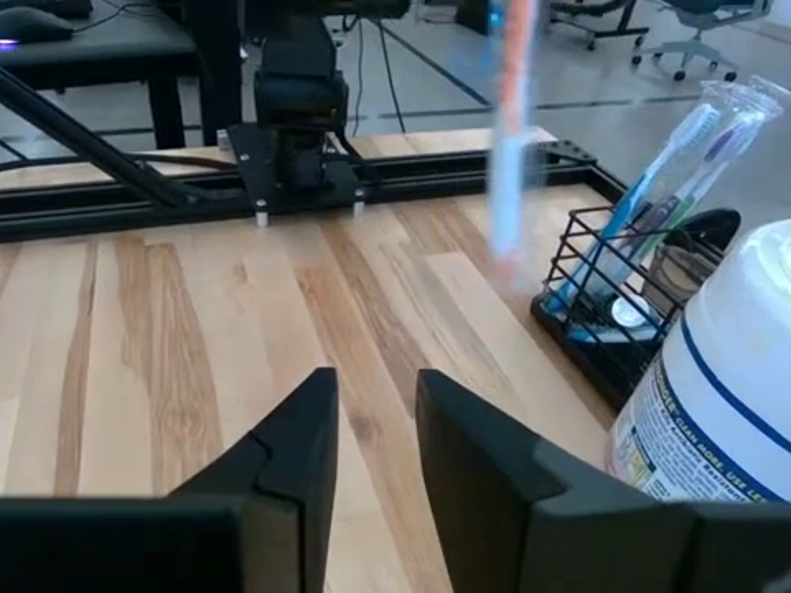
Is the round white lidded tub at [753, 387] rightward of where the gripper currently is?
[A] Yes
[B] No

A

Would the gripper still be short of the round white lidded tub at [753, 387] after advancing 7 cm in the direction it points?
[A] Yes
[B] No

B

